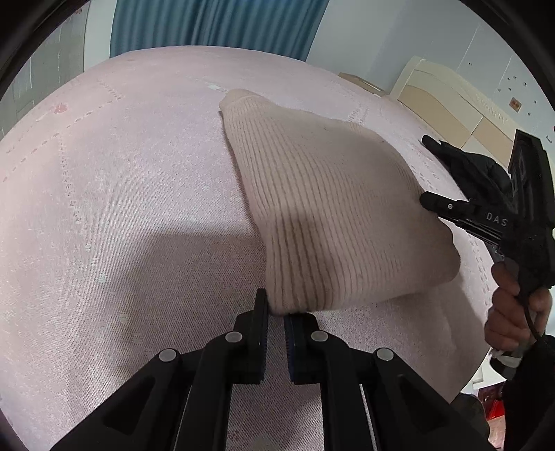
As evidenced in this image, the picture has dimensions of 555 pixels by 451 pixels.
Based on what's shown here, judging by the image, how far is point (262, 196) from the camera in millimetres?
147

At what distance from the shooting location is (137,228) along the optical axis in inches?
4.82

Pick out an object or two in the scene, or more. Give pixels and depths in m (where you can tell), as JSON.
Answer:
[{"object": "black garment", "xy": [468, 166]}, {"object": "cream headboard", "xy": [447, 100]}, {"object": "pink bedspread", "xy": [121, 194], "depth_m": 0.135}, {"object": "beige ribbed knit garment", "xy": [326, 222], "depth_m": 0.133}]

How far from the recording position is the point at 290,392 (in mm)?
91

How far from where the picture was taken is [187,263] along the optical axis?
0.119m

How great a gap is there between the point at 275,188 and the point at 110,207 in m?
0.129

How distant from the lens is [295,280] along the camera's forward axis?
11.0 cm

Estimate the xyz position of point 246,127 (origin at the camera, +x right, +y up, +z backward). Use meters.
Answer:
(-0.029, 0.115, -0.197)

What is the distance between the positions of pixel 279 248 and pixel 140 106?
309 mm

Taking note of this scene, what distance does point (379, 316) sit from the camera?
5.32 inches

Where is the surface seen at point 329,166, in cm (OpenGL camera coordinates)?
(4.5, 6.0, -16.4)

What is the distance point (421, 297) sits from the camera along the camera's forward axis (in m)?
0.158

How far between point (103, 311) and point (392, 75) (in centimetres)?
237.0

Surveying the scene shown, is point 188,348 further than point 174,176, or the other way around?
point 174,176

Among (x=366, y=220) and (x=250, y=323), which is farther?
(x=366, y=220)

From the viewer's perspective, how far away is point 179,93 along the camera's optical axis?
0.273m

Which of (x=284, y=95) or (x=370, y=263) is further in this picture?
(x=284, y=95)

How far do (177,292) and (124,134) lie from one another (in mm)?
209
